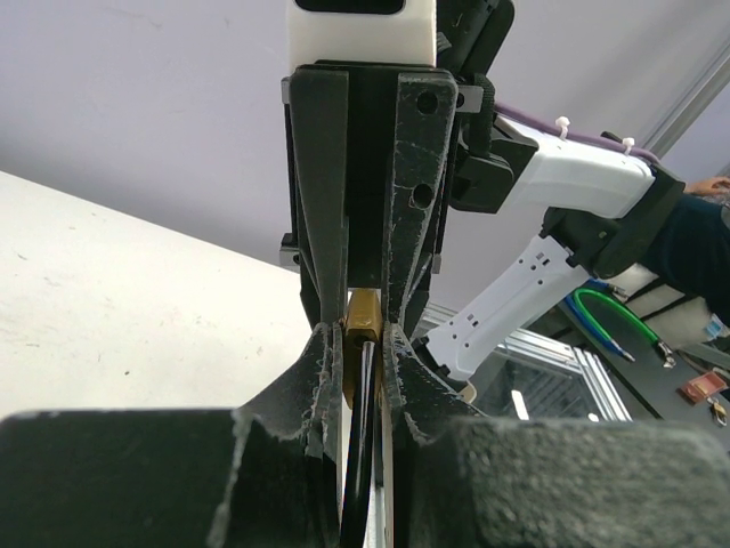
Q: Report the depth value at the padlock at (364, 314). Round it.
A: 13 cm
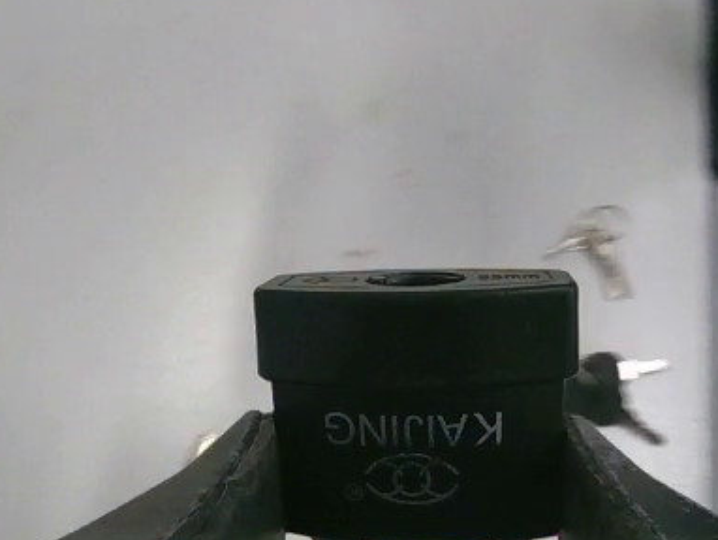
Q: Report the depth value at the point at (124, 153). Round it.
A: 37 cm
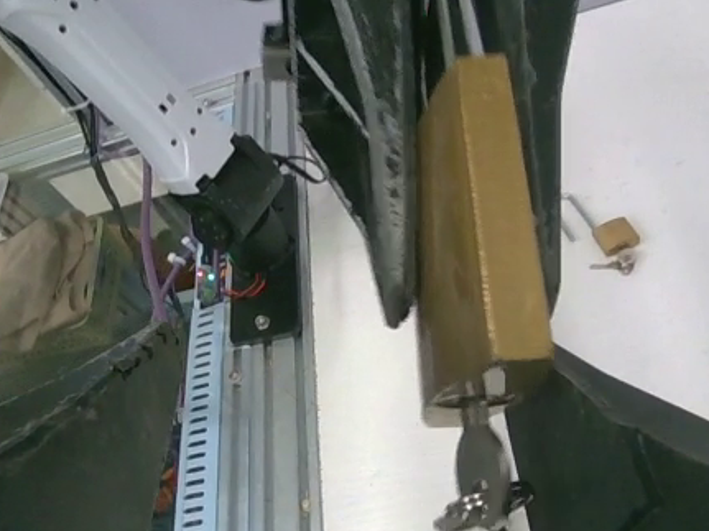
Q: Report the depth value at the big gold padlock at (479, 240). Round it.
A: 9 cm
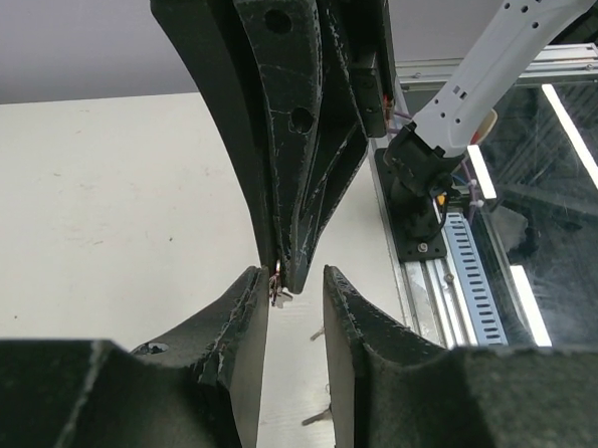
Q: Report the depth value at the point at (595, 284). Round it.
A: 55 cm
